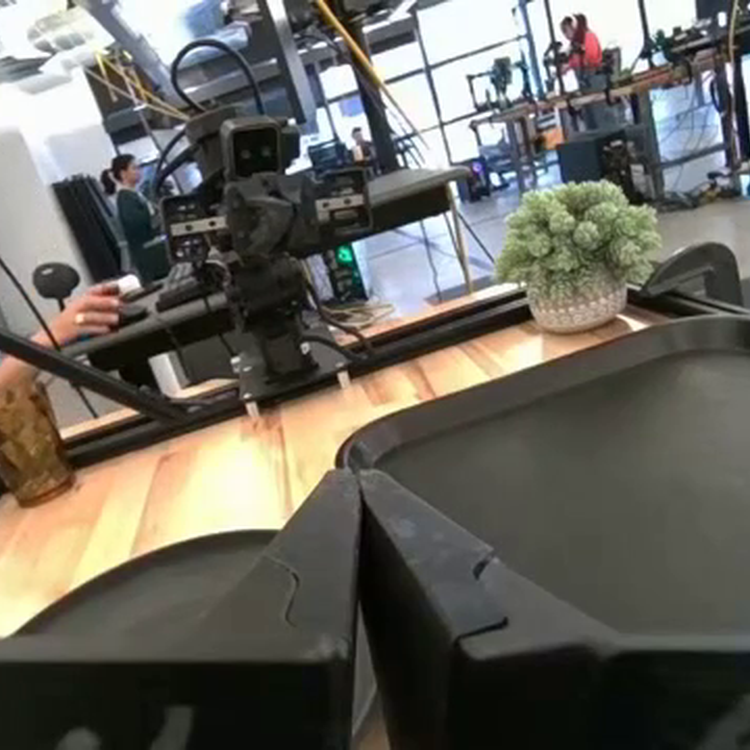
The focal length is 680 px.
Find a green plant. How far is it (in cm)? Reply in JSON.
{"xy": [582, 236], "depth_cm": 62.4}
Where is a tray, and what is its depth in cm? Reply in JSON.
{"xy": [707, 476], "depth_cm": 40.4}
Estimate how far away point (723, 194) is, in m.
4.23
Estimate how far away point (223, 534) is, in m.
0.46
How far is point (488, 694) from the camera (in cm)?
5.4
